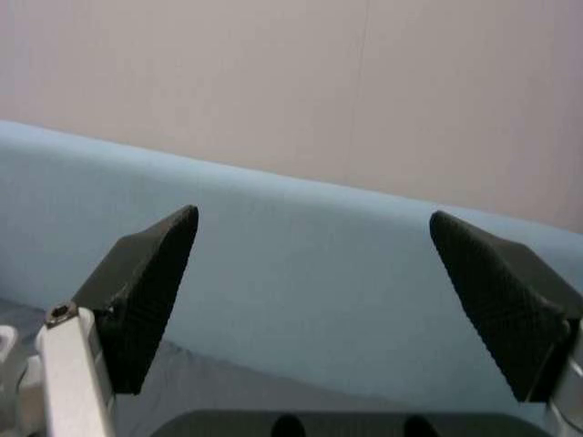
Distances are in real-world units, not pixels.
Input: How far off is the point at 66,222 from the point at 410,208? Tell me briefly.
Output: I'd say 50.2cm.
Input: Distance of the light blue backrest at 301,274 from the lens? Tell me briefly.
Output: It's about 40.3cm away.
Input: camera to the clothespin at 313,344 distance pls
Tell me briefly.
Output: There isn't a clothespin in this view.
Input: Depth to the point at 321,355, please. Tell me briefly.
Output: 41.7cm.
